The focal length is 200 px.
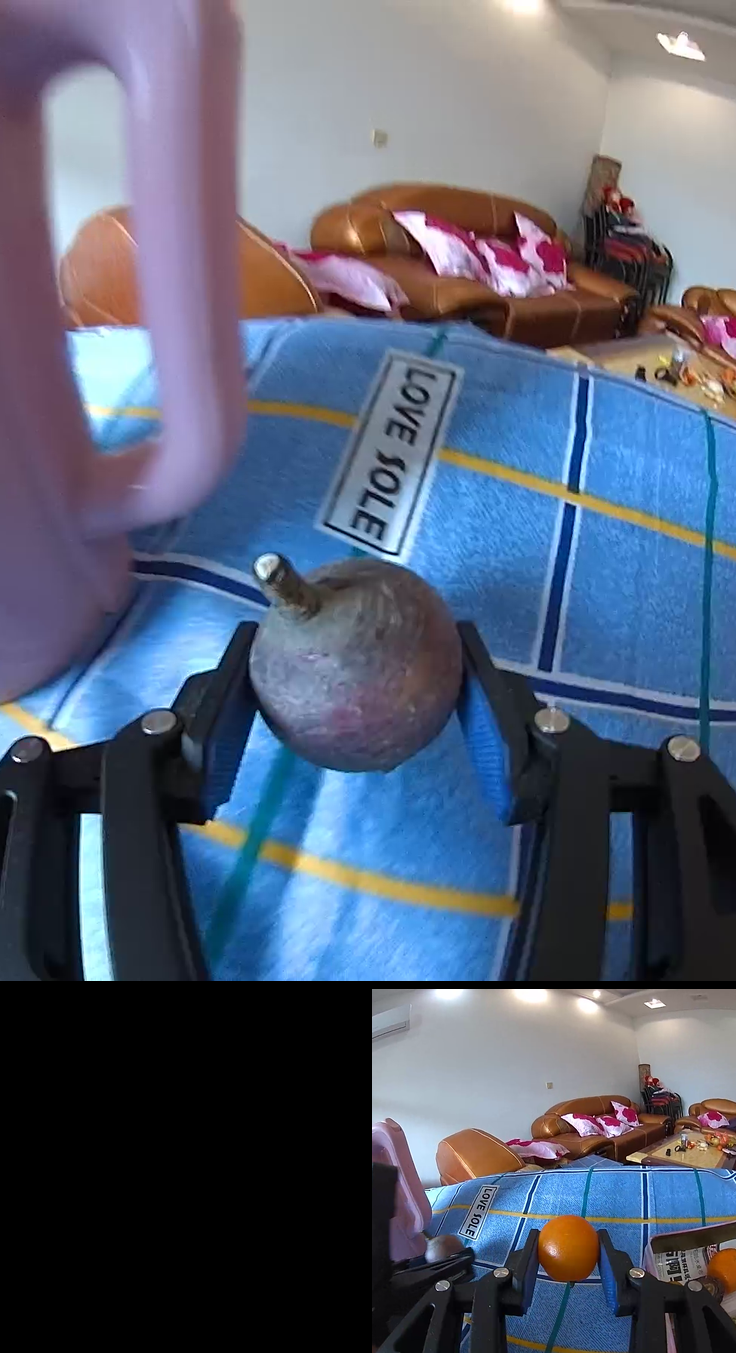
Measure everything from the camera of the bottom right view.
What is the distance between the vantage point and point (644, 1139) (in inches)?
92.00

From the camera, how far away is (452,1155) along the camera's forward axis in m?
1.05

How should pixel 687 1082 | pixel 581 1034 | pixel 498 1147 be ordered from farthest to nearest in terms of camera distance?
pixel 687 1082 → pixel 581 1034 → pixel 498 1147

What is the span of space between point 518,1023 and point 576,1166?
2.10 meters

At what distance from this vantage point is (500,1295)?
0.07m

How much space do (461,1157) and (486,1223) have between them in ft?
2.69

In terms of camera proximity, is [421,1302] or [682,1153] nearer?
[421,1302]

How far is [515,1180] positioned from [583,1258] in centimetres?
23.3

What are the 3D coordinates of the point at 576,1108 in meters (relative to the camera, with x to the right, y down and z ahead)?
(0.286, -0.822, 2.506)

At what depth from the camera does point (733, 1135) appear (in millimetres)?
1818

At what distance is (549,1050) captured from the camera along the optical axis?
238.9 cm

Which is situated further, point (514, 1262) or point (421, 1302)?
point (514, 1262)

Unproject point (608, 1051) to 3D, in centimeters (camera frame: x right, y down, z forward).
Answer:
(93.1, -216.6, 302.4)

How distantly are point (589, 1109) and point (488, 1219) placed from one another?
2.57m

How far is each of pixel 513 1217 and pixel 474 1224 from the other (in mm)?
64

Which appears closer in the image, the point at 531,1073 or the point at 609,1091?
the point at 531,1073

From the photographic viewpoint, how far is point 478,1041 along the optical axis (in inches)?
71.74

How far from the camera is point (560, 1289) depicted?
17.3cm

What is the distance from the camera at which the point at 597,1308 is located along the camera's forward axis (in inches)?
5.70

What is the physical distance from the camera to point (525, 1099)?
2.35 meters

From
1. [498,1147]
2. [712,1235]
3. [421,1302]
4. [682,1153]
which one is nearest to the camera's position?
[421,1302]

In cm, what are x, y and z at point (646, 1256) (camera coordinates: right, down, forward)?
(8.1, 7.5, 14.9)

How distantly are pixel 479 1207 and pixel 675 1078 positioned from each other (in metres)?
4.31
